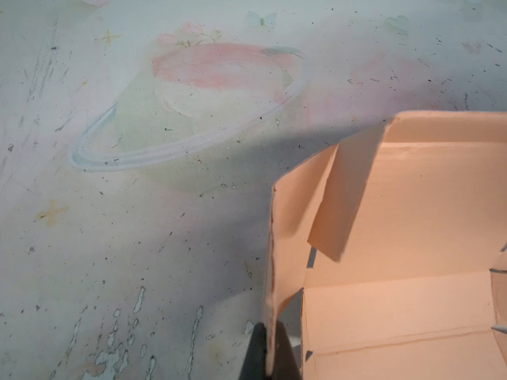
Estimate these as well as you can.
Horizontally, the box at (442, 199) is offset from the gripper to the right.
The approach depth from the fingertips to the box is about 5.3 cm.
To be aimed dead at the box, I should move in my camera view up.
